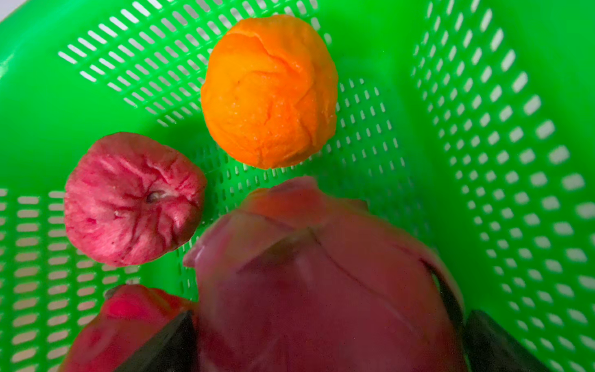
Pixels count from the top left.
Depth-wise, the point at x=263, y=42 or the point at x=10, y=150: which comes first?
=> The point at x=263, y=42.
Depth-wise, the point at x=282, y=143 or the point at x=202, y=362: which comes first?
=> The point at x=202, y=362.
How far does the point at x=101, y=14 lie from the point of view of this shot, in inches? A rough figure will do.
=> 5 inches.
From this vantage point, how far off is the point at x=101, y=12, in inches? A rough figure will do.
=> 5 inches.
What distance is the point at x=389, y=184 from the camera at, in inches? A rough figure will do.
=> 6 inches.
